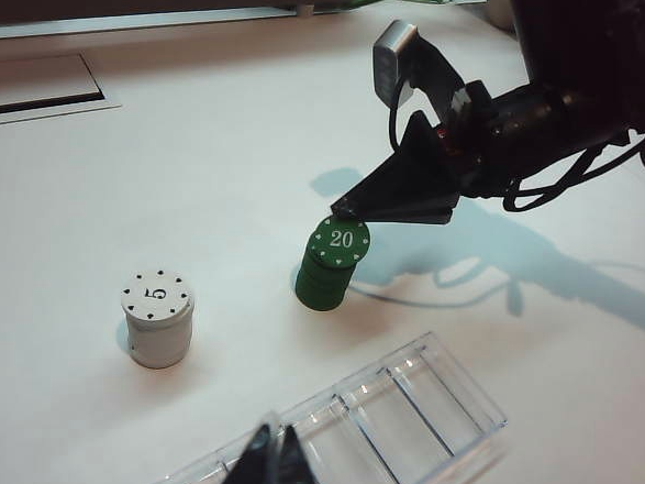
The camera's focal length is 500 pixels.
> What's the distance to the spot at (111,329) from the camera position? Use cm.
approximately 33.0 cm
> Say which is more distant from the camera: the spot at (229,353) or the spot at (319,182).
the spot at (319,182)
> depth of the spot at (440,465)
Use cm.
approximately 30.9 cm
